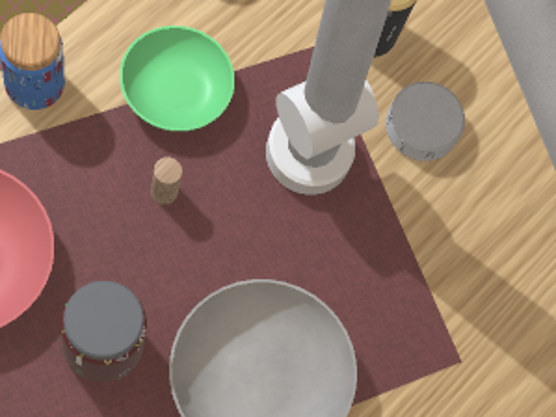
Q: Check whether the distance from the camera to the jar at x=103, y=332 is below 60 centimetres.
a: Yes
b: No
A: b
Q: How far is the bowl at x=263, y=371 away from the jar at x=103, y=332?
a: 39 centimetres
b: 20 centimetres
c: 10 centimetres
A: b
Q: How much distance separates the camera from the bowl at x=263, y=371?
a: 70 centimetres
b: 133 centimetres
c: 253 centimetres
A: b
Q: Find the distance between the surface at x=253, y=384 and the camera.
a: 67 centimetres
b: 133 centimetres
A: b
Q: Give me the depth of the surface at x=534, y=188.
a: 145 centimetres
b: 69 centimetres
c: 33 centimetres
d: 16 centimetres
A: a
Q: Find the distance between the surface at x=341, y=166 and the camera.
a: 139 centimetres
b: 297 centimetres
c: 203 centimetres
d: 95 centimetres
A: a
